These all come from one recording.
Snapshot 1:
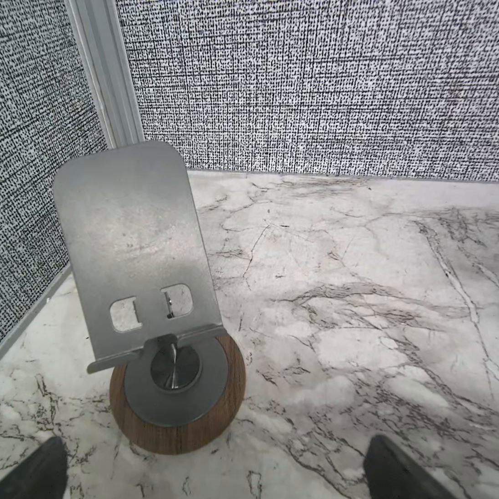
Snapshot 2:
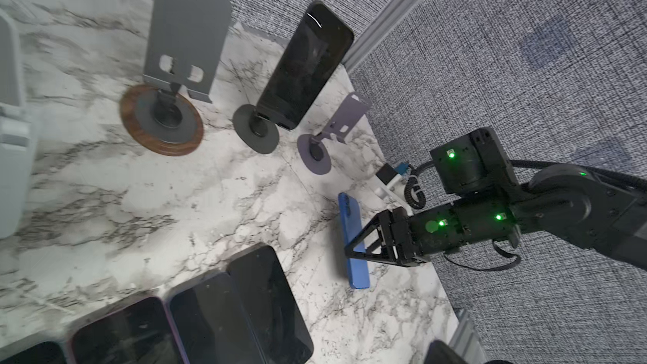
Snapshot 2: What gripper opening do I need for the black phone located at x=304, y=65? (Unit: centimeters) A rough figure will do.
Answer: Around 7 cm
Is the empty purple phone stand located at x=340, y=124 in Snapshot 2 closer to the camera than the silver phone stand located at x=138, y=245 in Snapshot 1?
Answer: Nope
